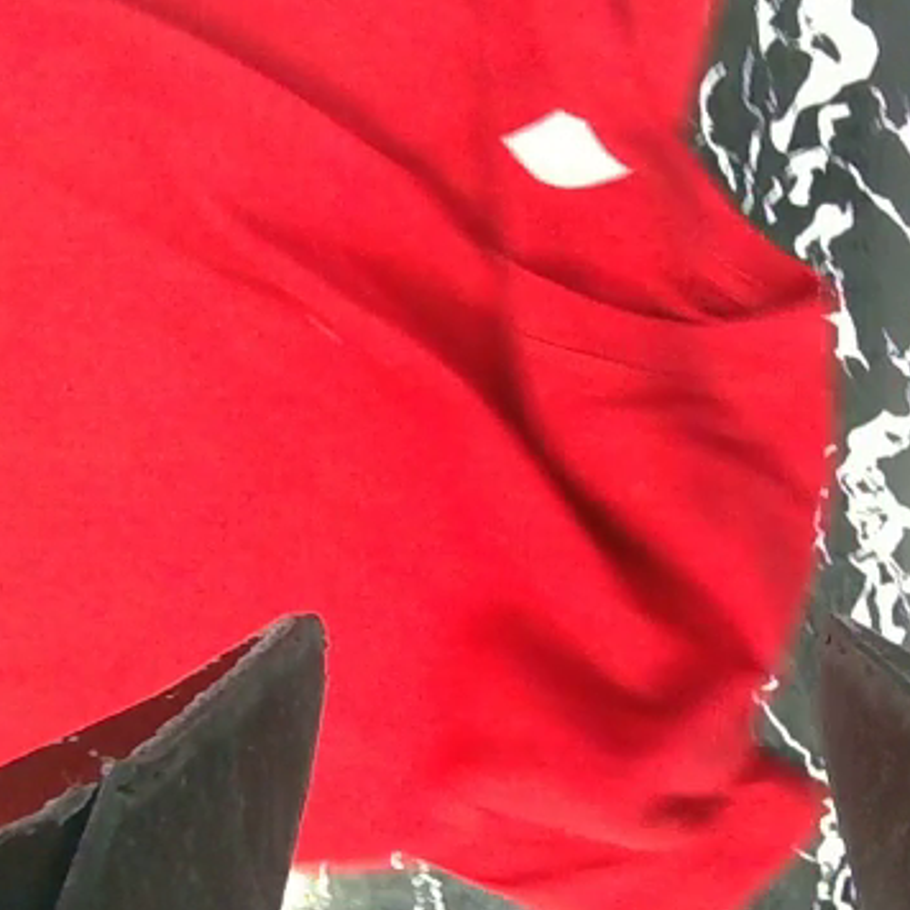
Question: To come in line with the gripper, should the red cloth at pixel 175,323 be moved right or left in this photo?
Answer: right

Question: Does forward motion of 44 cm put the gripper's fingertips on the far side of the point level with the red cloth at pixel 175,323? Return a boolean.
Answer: true

